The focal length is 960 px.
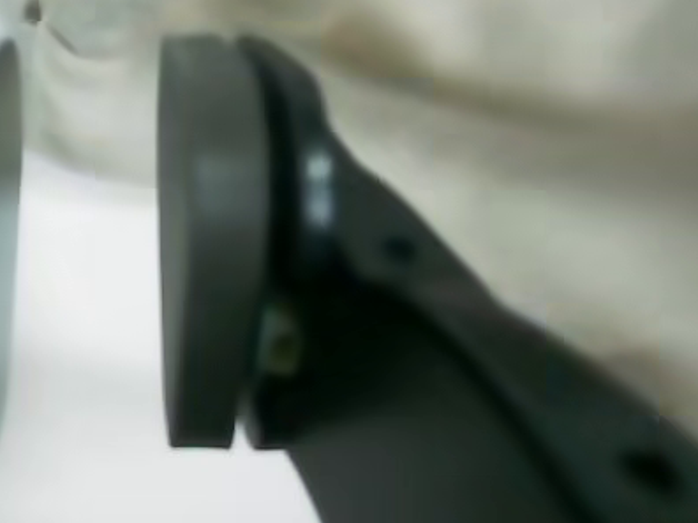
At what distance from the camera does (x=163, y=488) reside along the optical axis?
256 millimetres

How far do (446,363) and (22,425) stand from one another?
207 mm

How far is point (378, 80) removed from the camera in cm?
21.6

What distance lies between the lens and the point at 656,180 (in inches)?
8.61

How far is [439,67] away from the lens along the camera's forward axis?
214 mm

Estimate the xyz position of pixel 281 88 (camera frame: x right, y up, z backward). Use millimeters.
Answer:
(-7, 17, -97)

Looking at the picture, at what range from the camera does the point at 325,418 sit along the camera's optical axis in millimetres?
96

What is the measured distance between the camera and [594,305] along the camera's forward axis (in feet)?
0.752

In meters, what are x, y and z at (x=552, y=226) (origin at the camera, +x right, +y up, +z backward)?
(0.042, 0.008, -0.225)

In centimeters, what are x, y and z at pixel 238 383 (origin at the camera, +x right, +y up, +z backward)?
(-1.1, -1.2, -9.6)

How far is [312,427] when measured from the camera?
0.099 metres

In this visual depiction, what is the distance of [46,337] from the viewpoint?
248 millimetres

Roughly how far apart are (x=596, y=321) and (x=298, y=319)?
14.6 cm

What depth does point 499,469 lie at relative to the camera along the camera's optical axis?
0.072m

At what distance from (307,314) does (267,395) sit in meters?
0.012

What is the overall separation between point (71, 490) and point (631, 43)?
17.7 cm

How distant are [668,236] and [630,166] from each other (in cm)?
1.7
